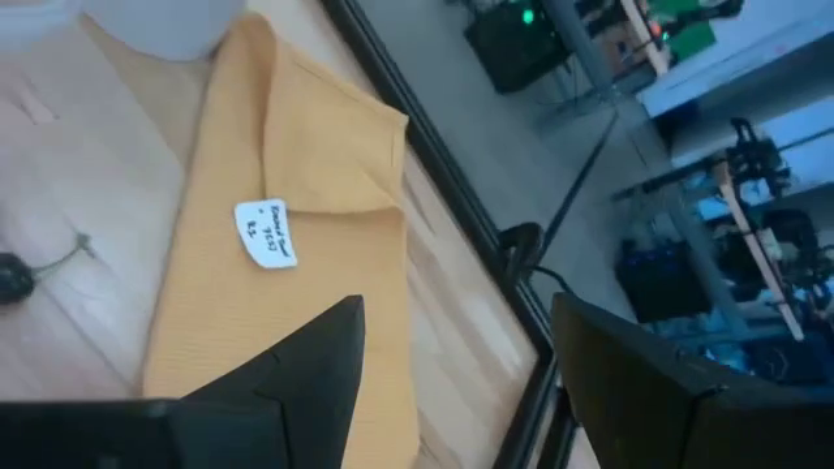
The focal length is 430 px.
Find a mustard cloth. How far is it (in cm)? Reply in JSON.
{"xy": [261, 261], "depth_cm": 27.9}
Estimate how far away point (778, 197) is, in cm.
295.5
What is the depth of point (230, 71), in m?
0.306
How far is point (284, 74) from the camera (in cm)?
31.7
